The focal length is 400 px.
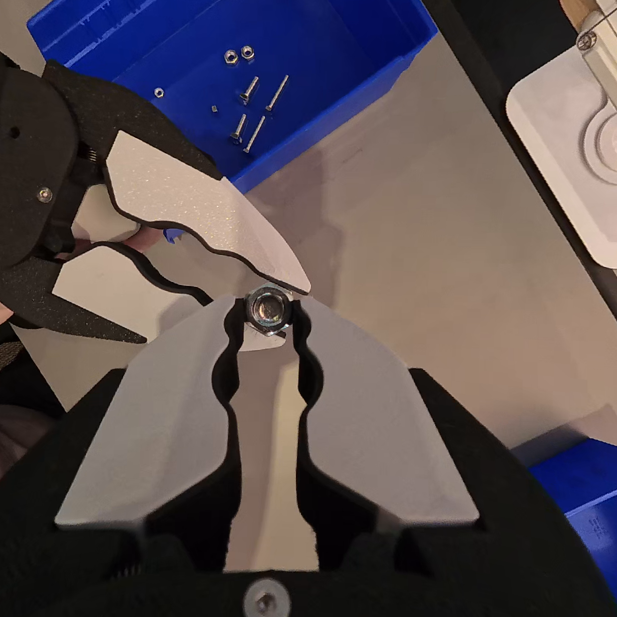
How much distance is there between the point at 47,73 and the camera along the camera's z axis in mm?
139

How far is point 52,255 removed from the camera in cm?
15.7

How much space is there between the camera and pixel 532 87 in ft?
1.50

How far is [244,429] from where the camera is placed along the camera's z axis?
45.2 centimetres

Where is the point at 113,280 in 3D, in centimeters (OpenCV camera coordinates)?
(-7.7, -1.0, 14.9)

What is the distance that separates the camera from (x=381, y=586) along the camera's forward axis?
52 millimetres

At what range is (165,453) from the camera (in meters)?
0.07

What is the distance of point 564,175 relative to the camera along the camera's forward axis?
18.14 inches

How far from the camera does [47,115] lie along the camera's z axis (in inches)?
5.39

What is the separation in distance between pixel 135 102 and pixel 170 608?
0.15 metres

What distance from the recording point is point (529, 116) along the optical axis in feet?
1.50

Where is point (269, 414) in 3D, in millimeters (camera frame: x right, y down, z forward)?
(-50, 123, 453)

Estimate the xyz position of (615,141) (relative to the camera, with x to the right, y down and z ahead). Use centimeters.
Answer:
(30.9, -16.9, 45.5)

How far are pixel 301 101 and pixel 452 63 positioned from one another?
0.541ft
